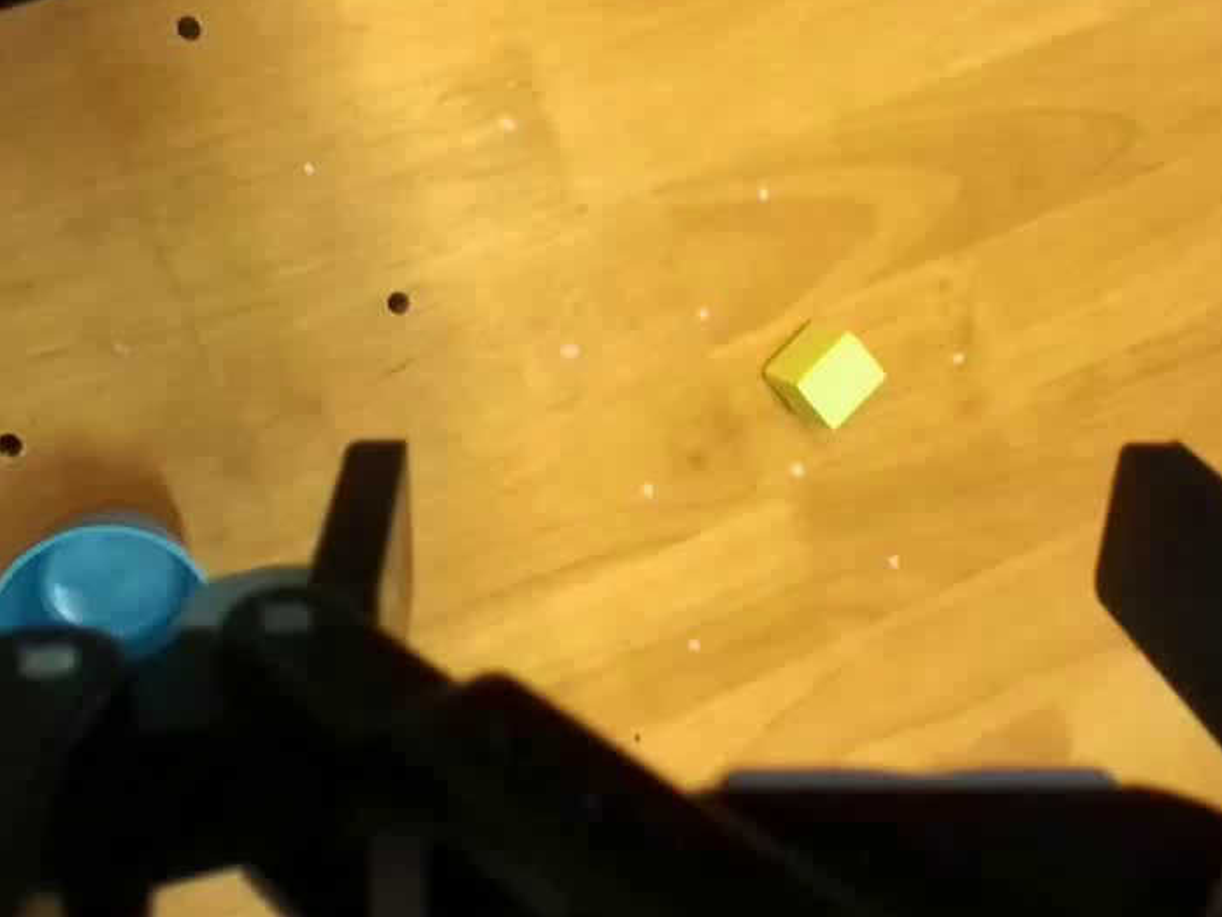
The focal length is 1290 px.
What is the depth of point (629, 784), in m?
0.087
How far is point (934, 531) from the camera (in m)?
0.606
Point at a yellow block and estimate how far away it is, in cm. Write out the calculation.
Position in the image: (829, 373)
Edges: (789, 408), (859, 339)
Apparent span = √((859 - 789)² + (408 - 339)²) = 98 px
True span ≈ 4.3 cm
Depth = focal length · true span / apparent span = 1290 · 4.3 / 98 = 56.6 cm
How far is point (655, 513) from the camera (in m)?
0.568
